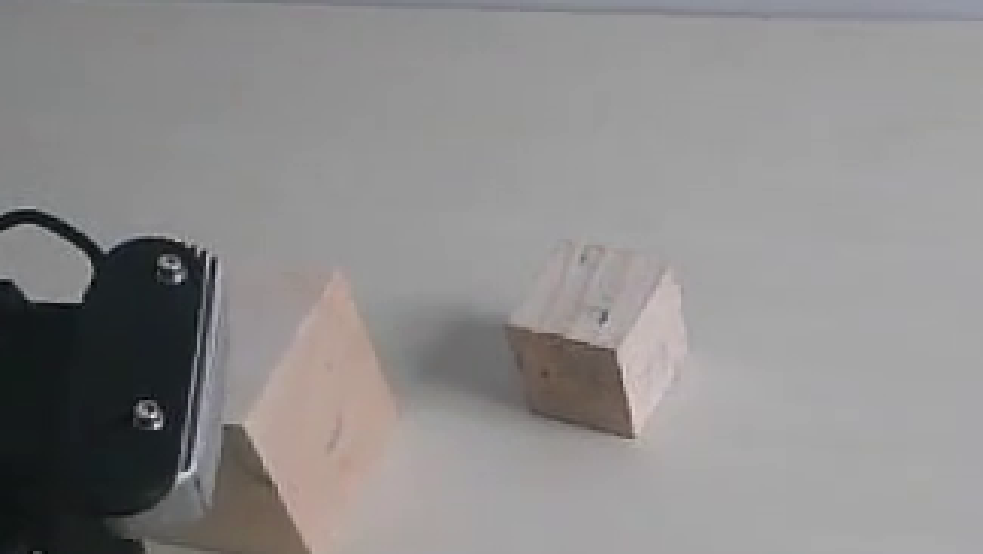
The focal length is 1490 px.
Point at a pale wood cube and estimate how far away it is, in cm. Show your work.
Position in the image: (594, 331)
Edge pixels: (576, 420), (620, 251)
Apparent size = √((620 − 576)² + (420 − 251)²) = 175 px
True size ≈ 6.7 cm
Depth = focal length × true size ÷ apparent size = 1490 × 6.7 ÷ 175 = 57.0 cm
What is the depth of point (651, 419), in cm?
58.1
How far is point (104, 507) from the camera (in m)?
0.34
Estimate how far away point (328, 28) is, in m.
0.80
